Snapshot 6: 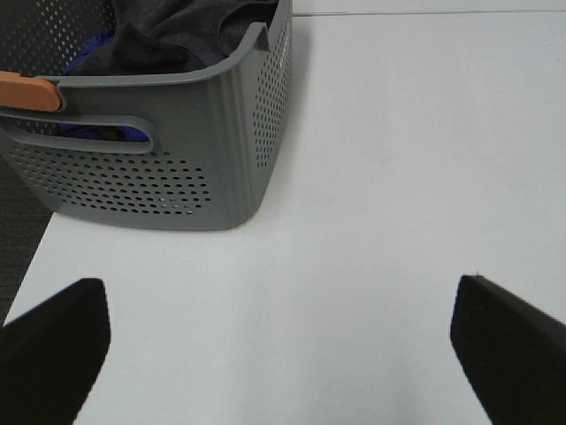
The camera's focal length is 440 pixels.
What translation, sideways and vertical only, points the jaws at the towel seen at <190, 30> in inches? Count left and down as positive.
3.8, -2.7
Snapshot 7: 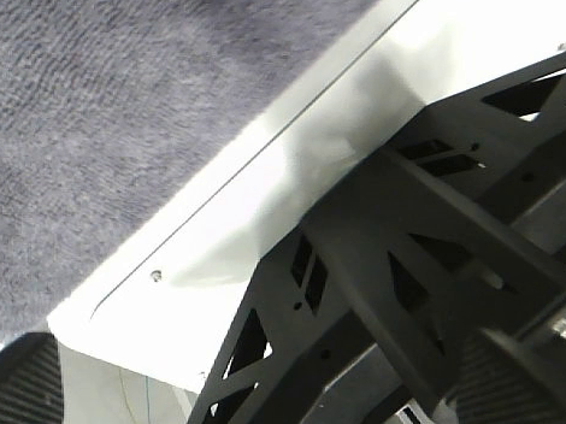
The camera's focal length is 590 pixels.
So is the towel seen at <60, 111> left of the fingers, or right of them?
left
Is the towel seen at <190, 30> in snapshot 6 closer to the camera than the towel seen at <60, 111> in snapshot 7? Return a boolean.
False
